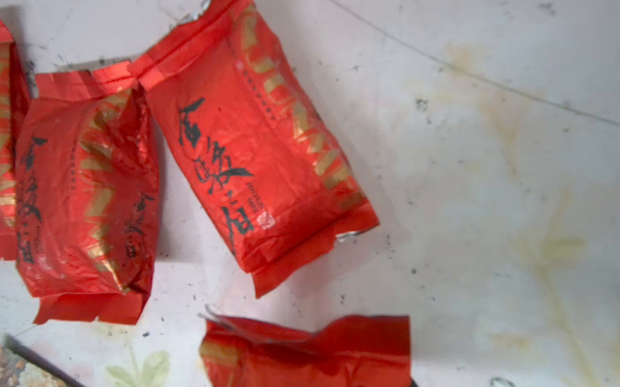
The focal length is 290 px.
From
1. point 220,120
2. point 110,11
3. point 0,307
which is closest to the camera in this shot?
point 220,120

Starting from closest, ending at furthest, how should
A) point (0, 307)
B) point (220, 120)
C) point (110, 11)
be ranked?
point (220, 120)
point (110, 11)
point (0, 307)

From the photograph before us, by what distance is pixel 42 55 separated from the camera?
0.141m

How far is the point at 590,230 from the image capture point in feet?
0.351

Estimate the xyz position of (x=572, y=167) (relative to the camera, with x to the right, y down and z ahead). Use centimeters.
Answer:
(9.7, -0.9, 10.7)

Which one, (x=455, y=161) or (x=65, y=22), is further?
(x=65, y=22)

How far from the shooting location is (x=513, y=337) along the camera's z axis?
113 mm

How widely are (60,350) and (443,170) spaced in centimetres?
20.8

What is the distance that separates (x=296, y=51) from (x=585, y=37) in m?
0.105

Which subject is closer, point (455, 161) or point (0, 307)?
point (455, 161)

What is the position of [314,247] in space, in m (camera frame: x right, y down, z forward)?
(0.002, 0.018, 0.104)

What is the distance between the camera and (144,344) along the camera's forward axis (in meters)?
0.141

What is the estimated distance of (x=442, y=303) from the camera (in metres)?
0.117

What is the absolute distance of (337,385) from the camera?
64mm

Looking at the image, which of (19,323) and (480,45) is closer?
(480,45)

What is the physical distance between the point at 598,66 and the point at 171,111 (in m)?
0.154

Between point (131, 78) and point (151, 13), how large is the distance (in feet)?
0.108

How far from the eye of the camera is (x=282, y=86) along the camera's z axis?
3.87 inches

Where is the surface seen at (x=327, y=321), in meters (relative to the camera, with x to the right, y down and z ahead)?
(0.008, 0.053, 0.125)

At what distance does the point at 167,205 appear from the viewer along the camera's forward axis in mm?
135

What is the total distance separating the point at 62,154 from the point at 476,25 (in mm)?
161

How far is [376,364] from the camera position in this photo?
65 mm

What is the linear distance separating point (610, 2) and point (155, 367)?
0.770 feet
